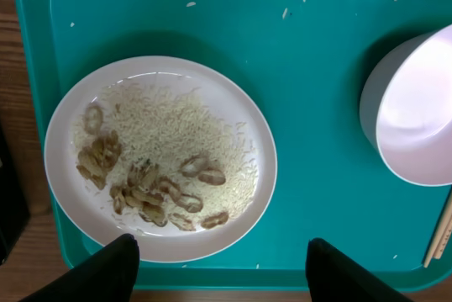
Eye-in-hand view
### Which way should the teal tray @ (300,60) be pushed to move it toward the nearest side edge of the photo, left or right?
right

### Which side of the image centre has room free of the top bowl @ (425,112), right or left?
left

